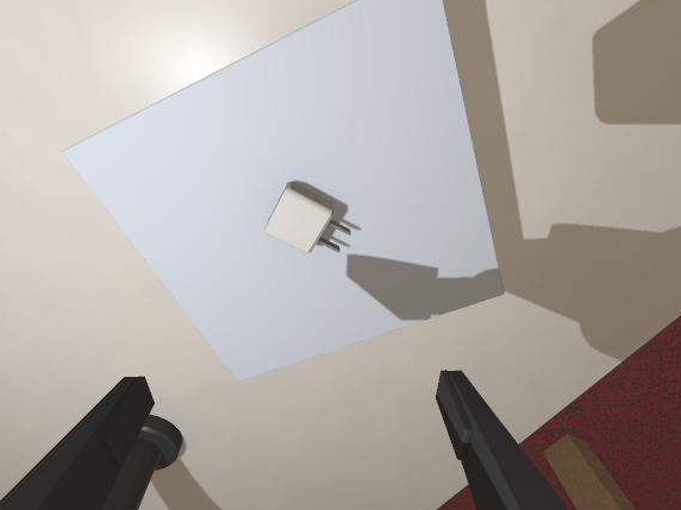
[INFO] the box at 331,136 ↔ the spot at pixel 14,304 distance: 37.4 cm
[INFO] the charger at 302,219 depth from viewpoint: 18.4 cm
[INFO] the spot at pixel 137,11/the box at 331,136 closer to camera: The box at 331,136
